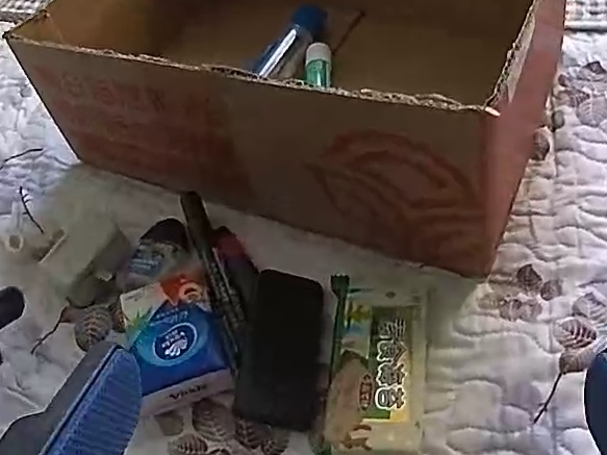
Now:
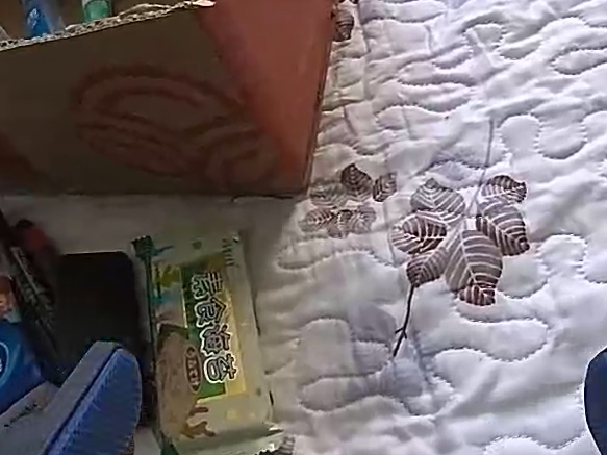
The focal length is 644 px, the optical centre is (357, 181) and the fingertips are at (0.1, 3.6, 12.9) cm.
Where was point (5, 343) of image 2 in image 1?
[194, 326]
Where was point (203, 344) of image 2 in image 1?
[379, 375]
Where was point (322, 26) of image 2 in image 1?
[528, 145]
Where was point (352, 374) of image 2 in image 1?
[495, 430]
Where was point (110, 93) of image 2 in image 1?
[372, 153]
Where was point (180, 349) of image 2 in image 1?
[358, 374]
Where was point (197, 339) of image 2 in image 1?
[374, 370]
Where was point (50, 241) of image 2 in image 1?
[247, 252]
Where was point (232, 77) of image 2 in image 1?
[481, 173]
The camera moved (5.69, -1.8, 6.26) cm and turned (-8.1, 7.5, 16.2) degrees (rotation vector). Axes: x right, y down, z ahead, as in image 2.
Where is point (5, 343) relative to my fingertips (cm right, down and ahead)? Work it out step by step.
In image 1: (194, 326)
Lens distortion: too large to triangulate
Estimated depth ~ 27.1 cm
Right of the camera ~ -17.0 cm
Down from the camera ~ 7.8 cm
From the fingertips = (right, down, depth) - fingertips = (-17.0, 7.8, 27.1) - (0.1, 3.6, 12.9) = (-17.1, 4.2, 14.2) cm
Between the fingers? no
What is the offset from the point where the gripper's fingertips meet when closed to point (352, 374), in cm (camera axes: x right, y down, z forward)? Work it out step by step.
In image 1: (495, 430)
Lens distortion: too large to triangulate
Estimated depth ~ 26.1 cm
Right of the camera ~ -0.2 cm
Down from the camera ~ 8.1 cm
From the fingertips = (right, down, depth) - fingertips = (-0.2, 8.1, 26.1) - (0.1, 3.6, 12.9) = (-0.3, 4.5, 13.2) cm
Between the fingers? no
